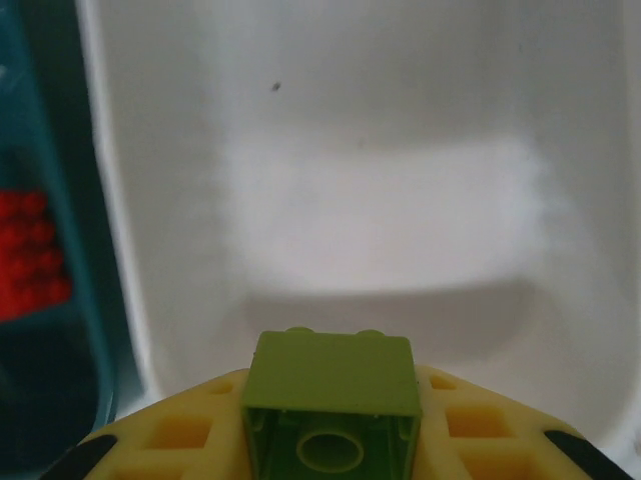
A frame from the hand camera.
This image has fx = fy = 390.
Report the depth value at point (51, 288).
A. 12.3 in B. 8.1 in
B
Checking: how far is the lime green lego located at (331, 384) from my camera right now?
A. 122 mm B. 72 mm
B
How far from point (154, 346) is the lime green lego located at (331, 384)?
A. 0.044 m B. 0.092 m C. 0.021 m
B
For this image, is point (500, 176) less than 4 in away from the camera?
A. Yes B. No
B
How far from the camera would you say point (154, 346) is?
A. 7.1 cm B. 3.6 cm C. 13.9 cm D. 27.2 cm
C
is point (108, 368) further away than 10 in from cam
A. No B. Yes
A
